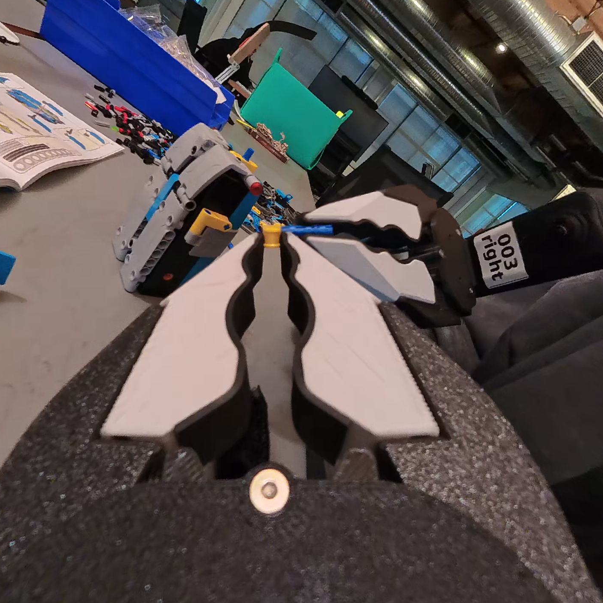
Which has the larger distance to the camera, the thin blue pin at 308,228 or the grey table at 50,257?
the grey table

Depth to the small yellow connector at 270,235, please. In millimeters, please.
approx. 136 mm

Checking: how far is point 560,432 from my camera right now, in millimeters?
approx. 279 mm

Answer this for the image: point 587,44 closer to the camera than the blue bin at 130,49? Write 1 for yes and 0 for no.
0

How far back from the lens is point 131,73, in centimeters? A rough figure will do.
approx. 49 cm

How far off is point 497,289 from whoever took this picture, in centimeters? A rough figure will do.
approx. 25 cm

